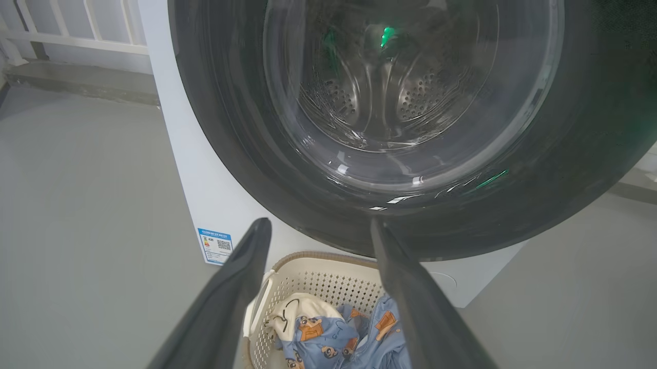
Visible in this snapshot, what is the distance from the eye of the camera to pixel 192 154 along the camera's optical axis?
38.2 cm

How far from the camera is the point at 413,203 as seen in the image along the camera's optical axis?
0.351 metres

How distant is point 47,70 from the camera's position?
1.066 metres

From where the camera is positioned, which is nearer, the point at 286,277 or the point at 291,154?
the point at 291,154

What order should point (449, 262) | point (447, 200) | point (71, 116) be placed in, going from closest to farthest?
point (447, 200) < point (449, 262) < point (71, 116)

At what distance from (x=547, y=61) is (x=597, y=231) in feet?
3.075

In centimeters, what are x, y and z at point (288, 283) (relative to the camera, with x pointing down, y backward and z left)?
(19.9, -47.8, 7.1)

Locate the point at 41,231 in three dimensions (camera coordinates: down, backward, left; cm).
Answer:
(12.7, -56.9, 67.4)

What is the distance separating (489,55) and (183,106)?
384 mm

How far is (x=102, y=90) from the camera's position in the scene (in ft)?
3.384

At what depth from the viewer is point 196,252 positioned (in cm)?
58.4

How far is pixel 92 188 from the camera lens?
0.703 m

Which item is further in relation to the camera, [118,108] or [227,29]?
[118,108]

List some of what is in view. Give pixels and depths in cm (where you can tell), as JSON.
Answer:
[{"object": "steel drum", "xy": [369, 98]}, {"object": "white railing", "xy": [77, 41], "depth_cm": 99.9}]

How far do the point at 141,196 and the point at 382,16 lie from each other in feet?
2.472

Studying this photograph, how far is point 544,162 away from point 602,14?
0.149 meters

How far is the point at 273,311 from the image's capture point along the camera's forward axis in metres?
0.413

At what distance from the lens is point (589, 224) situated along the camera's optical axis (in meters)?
0.840
